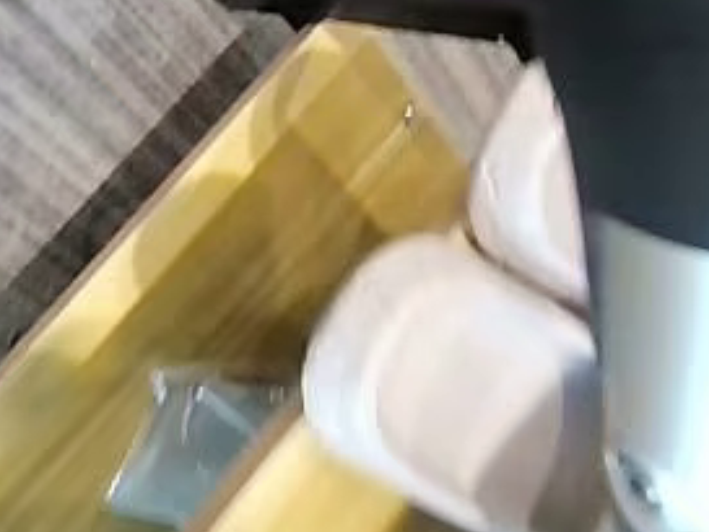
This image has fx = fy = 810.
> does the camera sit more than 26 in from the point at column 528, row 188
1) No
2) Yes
1)
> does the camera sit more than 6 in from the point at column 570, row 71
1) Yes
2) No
2)
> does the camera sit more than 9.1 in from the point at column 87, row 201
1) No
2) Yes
2)
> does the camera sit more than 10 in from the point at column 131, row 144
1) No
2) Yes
2)
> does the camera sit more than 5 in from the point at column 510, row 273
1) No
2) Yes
2)
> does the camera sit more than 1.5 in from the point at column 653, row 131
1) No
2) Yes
2)
